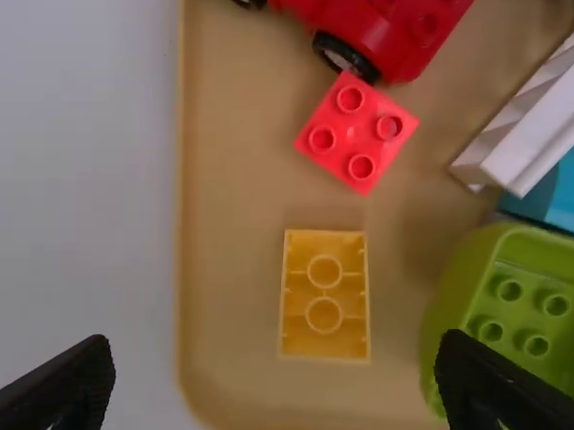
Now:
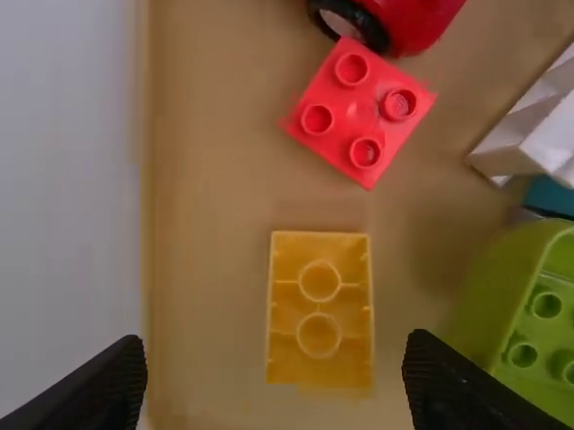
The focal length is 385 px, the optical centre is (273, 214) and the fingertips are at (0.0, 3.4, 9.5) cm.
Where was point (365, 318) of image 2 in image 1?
[361, 301]
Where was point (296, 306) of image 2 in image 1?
[305, 292]
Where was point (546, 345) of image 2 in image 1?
[511, 323]
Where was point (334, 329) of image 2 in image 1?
[336, 311]
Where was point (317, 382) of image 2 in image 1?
[323, 352]
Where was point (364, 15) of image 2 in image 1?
[359, 57]
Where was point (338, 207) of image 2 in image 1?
[340, 211]
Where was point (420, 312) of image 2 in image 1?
[409, 297]
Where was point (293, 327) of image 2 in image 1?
[303, 309]
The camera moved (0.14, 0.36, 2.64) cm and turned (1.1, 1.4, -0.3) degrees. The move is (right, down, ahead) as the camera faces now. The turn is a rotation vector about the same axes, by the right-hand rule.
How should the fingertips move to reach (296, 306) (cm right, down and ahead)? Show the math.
Match in image 1: (305, 292)
Lens distortion: small
Without the rotation = (305, 292) rotated by (-1.1, -1.4, 0.3) degrees = (295, 300)
Shift in y = 300 - 306 = -6 px, too small to triangulate
Estimated depth: about 12.4 cm
Right of the camera = (x - centre x) * depth / focal length = (296 - 273) * 12.4 / 385 = 0.7 cm
Down from the camera = (y - centre y) * depth / focal length = (306 - 214) * 12.4 / 385 = 3.0 cm
Offset = (right, down, depth) - fingertips = (0.7, 3.0, 12.4) - (0.0, 3.4, 9.5) = (0.7, -0.4, 2.9) cm
Is that point where the fingertips would close? no
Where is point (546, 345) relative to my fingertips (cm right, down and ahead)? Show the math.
Match in image 1: (511, 323)
Lens distortion: small
Without the rotation = (511, 323) rotated by (-1.1, -1.4, 0.3) degrees = (499, 331)
Shift in x = 499 - 546 = -47 px
Pixels from centre = 499 - 273 = 226 px
Depth = (focal length * move right - pixels from centre * move ahead) / shift = (385 * 0.14 - 226 * 2.64) / (-47) = (53.9 - 596.64) / (-47) = -542.74 / (-47) = 11.5 cm
Right of the camera = (x - centre x) * depth / focal length = (546 - 273) * 11.5 / 385 = 8.2 cm
Down from the camera = (y - centre y) * depth / focal length = (345 - 214) * 11.5 / 385 = 3.9 cm
Offset = (right, down, depth) - fingertips = (8.2, 3.9, 11.5) - (0.0, 3.4, 9.5) = (8.2, 0.5, 2.0) cm
Is that point where the fingertips would close? no
